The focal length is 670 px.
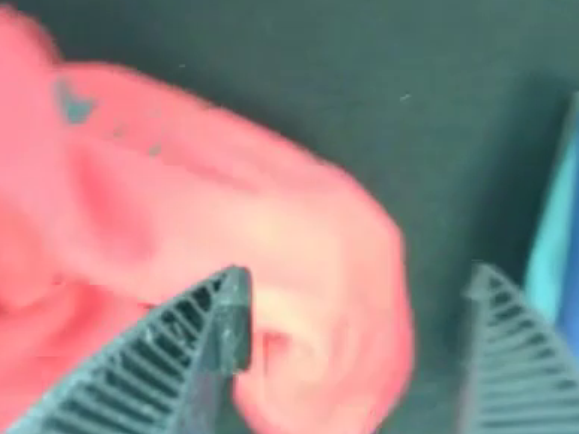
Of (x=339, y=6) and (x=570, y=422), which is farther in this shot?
(x=339, y=6)

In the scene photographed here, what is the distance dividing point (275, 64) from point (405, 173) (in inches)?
2.92

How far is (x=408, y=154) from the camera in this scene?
29.2cm

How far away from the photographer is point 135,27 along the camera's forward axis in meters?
0.290

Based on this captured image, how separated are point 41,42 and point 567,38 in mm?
234

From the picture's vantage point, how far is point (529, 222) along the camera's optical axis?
29.2 cm

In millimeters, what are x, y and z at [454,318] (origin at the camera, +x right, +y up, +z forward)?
(69, -43, 284)

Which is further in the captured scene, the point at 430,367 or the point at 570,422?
the point at 430,367

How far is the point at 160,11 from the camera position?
29.2 centimetres

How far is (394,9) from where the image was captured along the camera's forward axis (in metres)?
0.300

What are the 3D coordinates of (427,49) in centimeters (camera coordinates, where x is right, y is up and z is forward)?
(6.2, 7.5, 29.9)

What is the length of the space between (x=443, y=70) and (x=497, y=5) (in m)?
0.042

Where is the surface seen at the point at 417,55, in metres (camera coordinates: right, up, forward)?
(0.057, 0.072, 0.298)

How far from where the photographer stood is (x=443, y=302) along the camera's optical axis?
284 millimetres

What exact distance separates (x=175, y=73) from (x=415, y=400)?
170 millimetres

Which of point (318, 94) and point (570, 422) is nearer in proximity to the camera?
point (570, 422)

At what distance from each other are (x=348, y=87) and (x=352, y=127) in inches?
0.72

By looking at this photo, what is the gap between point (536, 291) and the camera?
0.263 m

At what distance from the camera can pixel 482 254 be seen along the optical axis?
28.8cm

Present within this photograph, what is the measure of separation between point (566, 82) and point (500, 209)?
0.221 ft

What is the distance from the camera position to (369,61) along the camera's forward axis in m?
0.296
